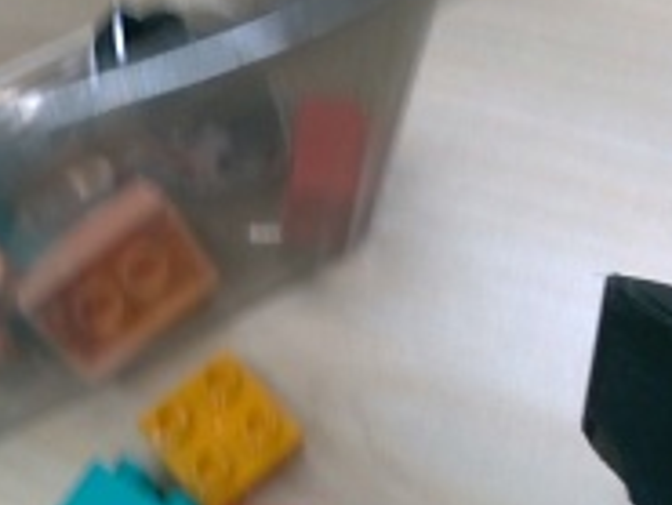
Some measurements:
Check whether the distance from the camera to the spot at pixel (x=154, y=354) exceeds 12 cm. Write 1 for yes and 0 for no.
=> 1
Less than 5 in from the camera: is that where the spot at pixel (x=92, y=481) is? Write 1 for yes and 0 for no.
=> 0
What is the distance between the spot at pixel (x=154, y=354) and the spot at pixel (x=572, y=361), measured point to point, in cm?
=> 11.7 cm
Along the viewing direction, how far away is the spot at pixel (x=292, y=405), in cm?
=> 22.4 cm
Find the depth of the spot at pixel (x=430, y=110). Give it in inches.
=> 10.6 in
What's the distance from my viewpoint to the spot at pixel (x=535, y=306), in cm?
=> 23.8 cm
